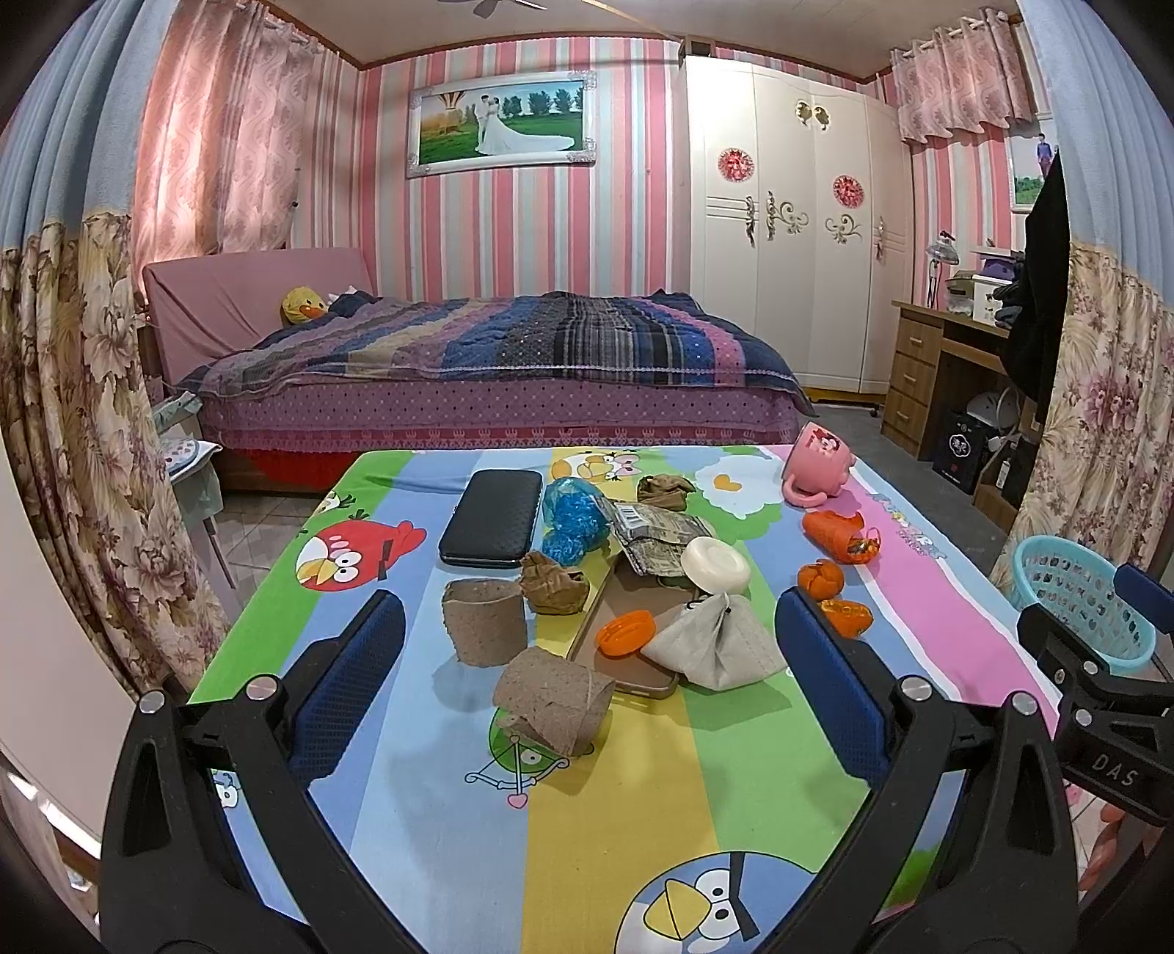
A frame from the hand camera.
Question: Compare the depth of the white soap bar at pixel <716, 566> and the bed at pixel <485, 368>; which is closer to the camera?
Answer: white soap bar

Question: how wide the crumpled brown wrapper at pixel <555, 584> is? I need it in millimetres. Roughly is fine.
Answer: 51

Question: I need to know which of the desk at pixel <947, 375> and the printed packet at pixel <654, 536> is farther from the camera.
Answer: desk

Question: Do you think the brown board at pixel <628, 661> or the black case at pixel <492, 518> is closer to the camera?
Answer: brown board

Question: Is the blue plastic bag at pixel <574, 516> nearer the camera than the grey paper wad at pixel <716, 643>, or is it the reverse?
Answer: grey paper wad

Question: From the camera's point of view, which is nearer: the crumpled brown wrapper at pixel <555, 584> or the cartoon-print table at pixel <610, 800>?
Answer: cartoon-print table

